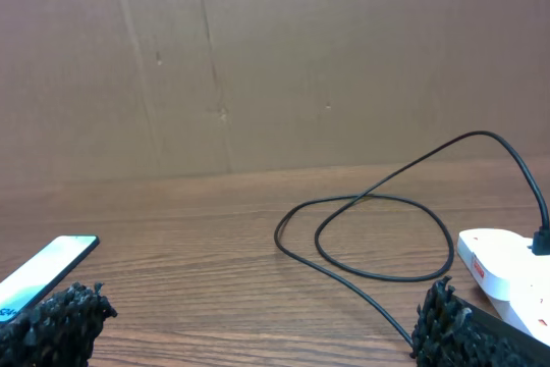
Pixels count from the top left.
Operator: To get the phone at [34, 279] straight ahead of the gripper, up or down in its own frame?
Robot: Move down.
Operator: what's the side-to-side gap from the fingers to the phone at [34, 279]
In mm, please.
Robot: Maybe 288 millimetres to the left.
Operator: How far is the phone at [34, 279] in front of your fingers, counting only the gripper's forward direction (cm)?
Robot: Close to 24.8 centimetres.
